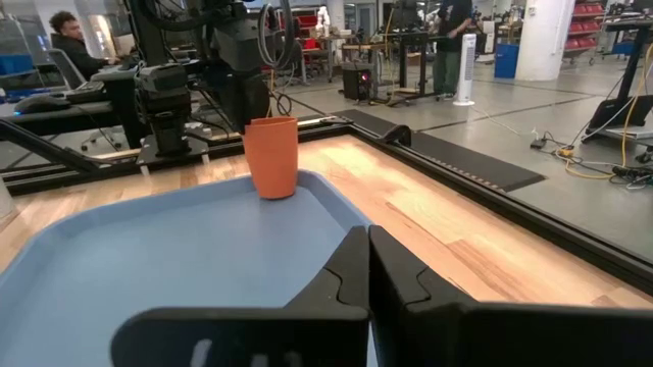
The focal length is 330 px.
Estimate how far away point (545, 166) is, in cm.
269.1
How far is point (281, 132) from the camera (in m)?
0.44
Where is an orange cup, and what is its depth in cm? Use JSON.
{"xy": [270, 141], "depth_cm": 44.4}
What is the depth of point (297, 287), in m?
0.33
